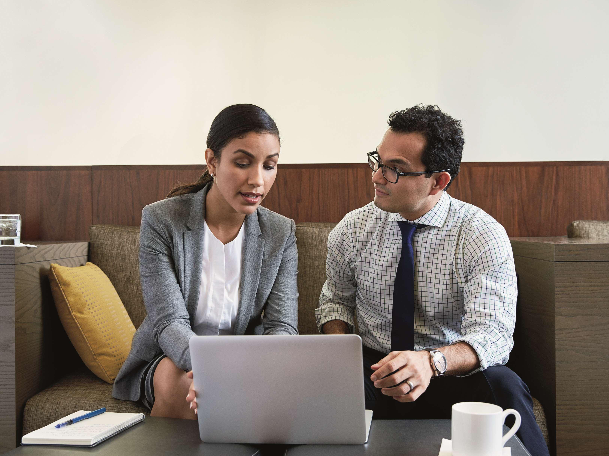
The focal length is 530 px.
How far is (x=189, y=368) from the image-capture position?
1336 millimetres

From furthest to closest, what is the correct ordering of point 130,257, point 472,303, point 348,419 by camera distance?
point 130,257 > point 472,303 > point 348,419

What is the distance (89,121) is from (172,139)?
0.39m

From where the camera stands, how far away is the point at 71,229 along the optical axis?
7.88 feet

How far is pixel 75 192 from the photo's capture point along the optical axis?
2.39 m

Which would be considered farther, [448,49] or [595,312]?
[448,49]

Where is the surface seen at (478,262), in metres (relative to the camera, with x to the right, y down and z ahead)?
(0.48, 0.09, 1.46)

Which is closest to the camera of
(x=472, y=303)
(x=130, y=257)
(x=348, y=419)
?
(x=348, y=419)

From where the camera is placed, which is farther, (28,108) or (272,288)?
(28,108)

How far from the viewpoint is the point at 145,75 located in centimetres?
244

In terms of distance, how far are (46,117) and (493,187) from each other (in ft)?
6.63

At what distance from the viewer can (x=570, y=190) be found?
7.41 feet

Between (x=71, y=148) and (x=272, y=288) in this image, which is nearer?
(x=272, y=288)

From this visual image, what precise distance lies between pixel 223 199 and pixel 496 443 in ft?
3.24

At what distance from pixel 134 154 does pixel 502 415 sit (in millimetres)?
2017

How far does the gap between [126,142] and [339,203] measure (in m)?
1.01

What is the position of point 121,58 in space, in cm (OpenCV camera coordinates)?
(-83, -77, 244)

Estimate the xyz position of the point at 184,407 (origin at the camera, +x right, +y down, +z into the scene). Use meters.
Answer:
(-0.30, 0.45, 1.34)

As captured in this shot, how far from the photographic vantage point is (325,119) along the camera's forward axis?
240cm

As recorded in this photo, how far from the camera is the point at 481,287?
140cm

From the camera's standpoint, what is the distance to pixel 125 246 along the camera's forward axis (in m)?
2.13

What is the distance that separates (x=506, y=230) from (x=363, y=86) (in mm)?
896

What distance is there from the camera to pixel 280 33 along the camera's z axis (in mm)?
2410
